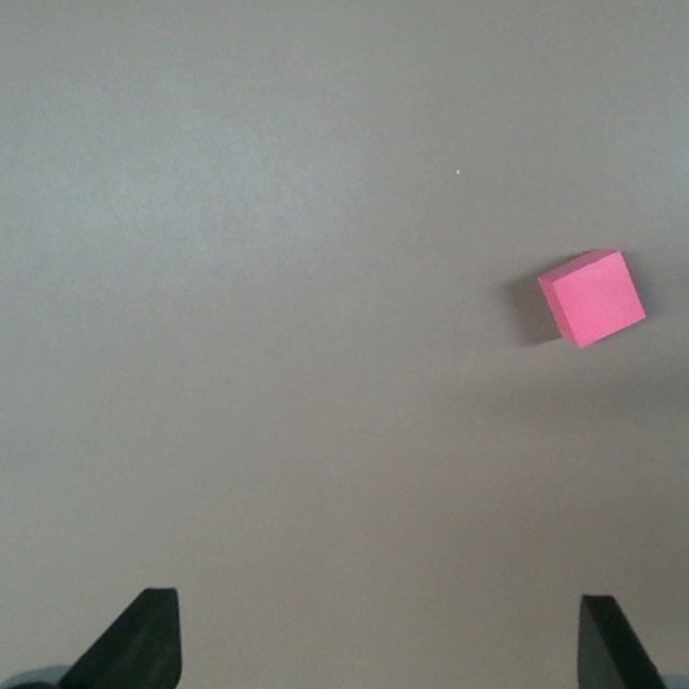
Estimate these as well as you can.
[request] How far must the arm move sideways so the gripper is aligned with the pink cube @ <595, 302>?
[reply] Right 14.7 cm.
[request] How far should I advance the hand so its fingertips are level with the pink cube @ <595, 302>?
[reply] 38.6 cm.
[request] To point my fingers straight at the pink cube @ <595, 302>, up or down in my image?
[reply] Up.
